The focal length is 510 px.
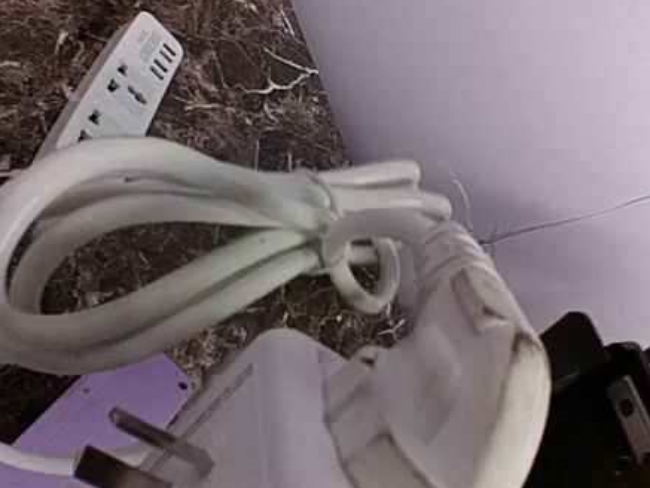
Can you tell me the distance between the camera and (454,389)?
0.067 m

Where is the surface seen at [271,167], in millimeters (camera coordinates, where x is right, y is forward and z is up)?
(-51, 487, 74)

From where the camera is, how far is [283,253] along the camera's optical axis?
0.433ft

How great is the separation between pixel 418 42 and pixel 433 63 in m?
0.035

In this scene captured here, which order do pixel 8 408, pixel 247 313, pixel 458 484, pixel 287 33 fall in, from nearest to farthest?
pixel 458 484 < pixel 8 408 < pixel 247 313 < pixel 287 33

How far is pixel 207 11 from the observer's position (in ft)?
1.504

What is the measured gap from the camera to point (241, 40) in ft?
1.636

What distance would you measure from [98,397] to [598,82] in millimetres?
621

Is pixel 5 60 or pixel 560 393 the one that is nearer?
pixel 560 393

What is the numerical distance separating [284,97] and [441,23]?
249 mm

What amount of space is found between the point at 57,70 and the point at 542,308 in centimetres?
65.0

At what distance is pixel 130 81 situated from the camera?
0.331 m

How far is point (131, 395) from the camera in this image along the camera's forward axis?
0.236 meters

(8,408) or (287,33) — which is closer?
(8,408)

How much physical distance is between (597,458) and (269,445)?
5.19 inches

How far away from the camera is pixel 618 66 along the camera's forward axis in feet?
1.756

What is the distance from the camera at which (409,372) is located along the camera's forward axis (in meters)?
0.072

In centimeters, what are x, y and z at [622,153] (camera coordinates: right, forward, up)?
(37.2, 56.2, 11.8)

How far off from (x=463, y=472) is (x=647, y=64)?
645 mm

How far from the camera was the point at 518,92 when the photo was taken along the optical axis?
1.972 ft

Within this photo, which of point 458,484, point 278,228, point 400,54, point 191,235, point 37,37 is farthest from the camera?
point 400,54

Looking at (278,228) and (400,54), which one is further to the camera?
(400,54)

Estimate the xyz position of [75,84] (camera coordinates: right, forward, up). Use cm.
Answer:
(-16.7, 30.6, 11.0)
